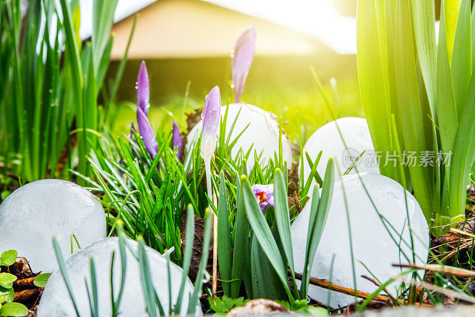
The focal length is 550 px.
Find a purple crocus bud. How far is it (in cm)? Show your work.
Position in the image: (243, 60)
Endpoints: (235, 101), (250, 27)
Span in pixels = √((250 − 235)² + (101 − 27)²) = 76 px
Real span ≈ 5.1 cm
Distance = focal length × real span ÷ span in pixels = 550 × 5.1 ÷ 76 = 36.9 cm
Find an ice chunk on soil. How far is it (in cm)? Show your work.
Position in the image: (363, 235)
Endpoints: (309, 289), (413, 197)
Span in pixels = √((413 − 309)² + (289 − 197)²) = 139 px
Real span ≈ 6.3 cm
Distance = focal length × real span ÷ span in pixels = 550 × 6.3 ÷ 139 = 24.9 cm
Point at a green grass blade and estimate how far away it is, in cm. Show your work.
Position in the image: (224, 238)
Endpoints: (222, 171), (228, 296)
Span in pixels = √((228 − 222)² + (296 − 171)²) = 125 px
Real span ≈ 5.6 cm
Distance = focal length × real span ÷ span in pixels = 550 × 5.6 ÷ 125 = 24.6 cm
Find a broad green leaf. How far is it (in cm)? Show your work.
Position in the image: (317, 222)
Endpoints: (301, 297), (331, 158)
Span in pixels = √((331 − 301)² + (297 − 158)²) = 142 px
Real span ≈ 5.9 cm
Distance = focal length × real span ÷ span in pixels = 550 × 5.9 ÷ 142 = 22.9 cm
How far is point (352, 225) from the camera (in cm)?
24.6
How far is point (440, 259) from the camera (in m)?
0.272
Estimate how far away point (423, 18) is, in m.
0.284
